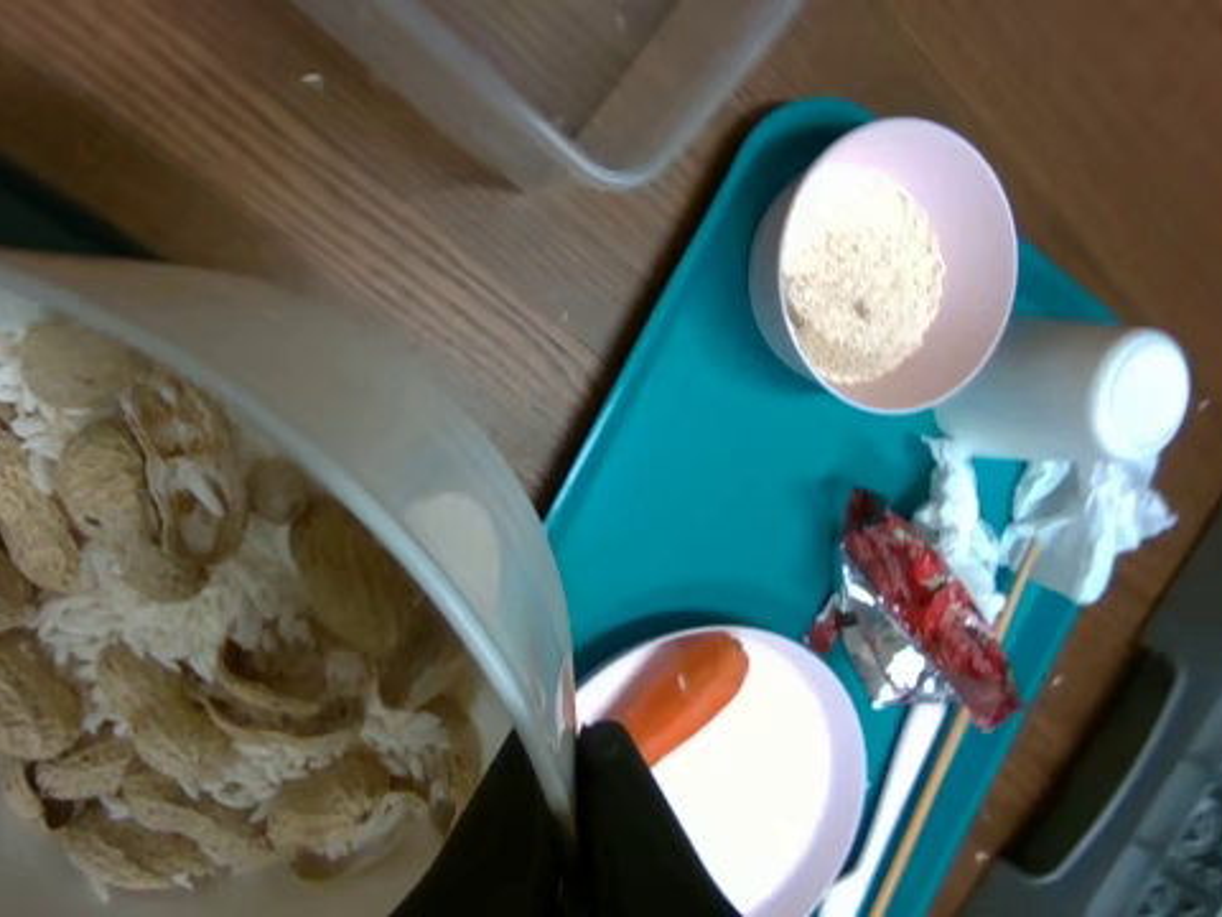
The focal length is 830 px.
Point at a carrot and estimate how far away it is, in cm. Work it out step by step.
Location: (688, 678)
Edge pixels: (651, 660), (711, 720)
Span in the image = sqrt((711 - 651)^2 + (720 - 660)^2) = 85 px
Physical span ≈ 3.6 cm
Depth = focal length * physical span / span in the image = 830 * 3.6 / 85 = 35.2 cm
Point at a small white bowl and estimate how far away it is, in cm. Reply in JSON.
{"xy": [905, 149], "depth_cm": 34.4}
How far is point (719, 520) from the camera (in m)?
0.385
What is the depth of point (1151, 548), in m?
0.488
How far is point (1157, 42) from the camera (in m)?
0.430
